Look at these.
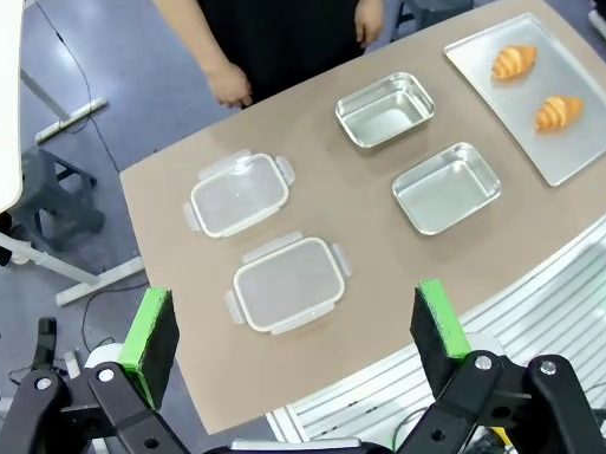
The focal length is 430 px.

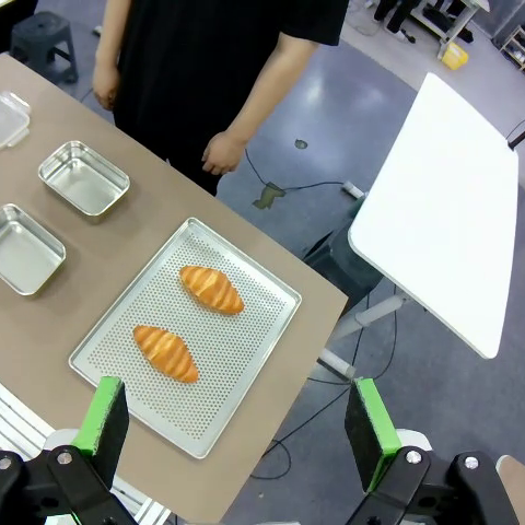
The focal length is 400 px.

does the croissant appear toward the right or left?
left
